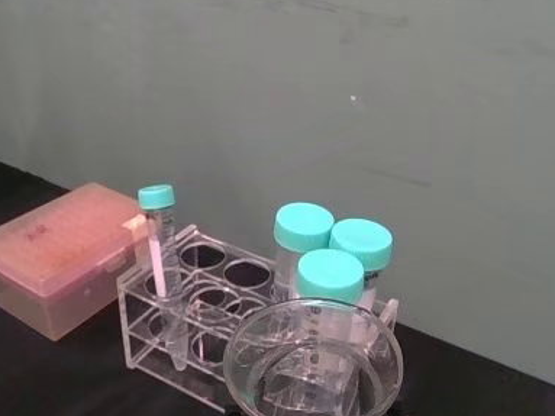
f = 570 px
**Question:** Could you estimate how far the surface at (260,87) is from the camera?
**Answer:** 75.1 centimetres, roughly.

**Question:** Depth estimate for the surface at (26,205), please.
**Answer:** Roughly 55.6 centimetres.

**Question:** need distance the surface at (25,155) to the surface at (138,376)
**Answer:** My estimate is 86.4 centimetres.

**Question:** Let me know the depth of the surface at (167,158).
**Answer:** The camera is 90.5 centimetres from the surface at (167,158).

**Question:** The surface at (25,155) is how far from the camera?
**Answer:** 111.3 centimetres, roughly.

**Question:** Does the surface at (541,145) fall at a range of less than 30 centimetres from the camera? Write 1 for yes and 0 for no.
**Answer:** 0

